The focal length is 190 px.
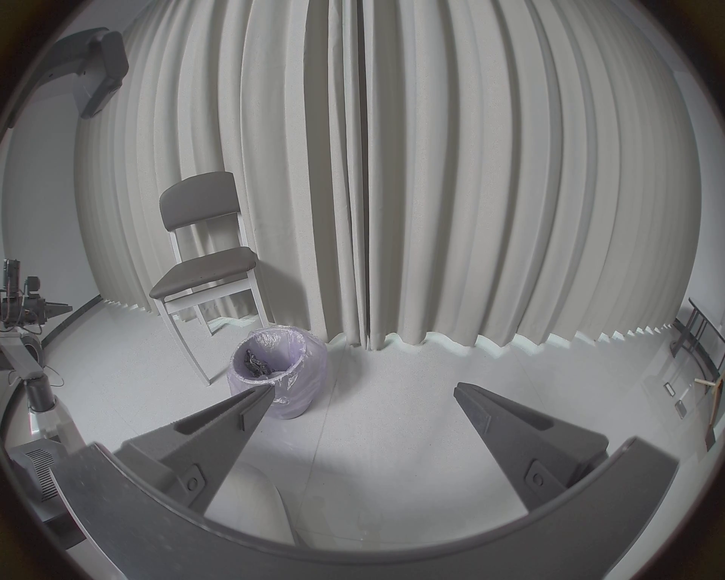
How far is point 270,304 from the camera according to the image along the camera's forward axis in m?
0.797

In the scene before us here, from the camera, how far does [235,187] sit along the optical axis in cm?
72.4

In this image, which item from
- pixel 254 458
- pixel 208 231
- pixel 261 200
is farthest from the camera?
pixel 208 231

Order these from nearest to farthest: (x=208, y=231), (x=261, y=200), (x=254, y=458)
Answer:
(x=254, y=458)
(x=261, y=200)
(x=208, y=231)

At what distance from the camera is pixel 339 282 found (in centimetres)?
80.6

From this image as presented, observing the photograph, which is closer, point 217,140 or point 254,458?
point 254,458

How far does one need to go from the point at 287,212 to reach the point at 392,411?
0.793 metres

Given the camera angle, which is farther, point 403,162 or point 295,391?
point 403,162

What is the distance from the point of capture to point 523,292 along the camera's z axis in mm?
615

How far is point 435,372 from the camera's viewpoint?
710mm

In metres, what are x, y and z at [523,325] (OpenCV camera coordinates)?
(0.742, 0.161, 0.726)

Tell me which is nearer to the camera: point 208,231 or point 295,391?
point 295,391

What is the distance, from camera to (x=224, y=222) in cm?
81.0

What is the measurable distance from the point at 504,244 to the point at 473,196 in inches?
7.72

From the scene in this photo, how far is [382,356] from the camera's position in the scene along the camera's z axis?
2.636 ft

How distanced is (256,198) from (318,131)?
31.1 centimetres

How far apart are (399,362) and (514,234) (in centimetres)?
65.3

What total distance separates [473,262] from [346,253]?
448 mm

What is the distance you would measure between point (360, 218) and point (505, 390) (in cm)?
80.8

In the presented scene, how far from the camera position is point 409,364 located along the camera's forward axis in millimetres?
756

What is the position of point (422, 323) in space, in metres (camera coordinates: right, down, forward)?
(0.248, 0.136, 0.773)

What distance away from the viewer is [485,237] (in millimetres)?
577

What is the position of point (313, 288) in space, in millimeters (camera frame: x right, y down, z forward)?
(-186, -7, 745)
